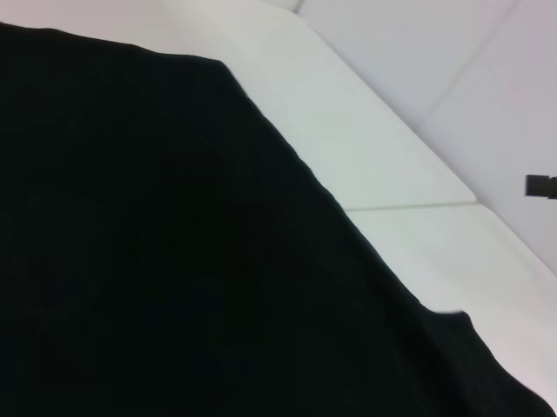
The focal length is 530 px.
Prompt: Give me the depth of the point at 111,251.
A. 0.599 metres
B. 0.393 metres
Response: B

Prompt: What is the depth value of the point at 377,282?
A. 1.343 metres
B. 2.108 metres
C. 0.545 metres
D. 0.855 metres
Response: C

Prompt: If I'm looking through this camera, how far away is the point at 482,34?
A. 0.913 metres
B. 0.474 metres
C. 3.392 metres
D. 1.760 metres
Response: A

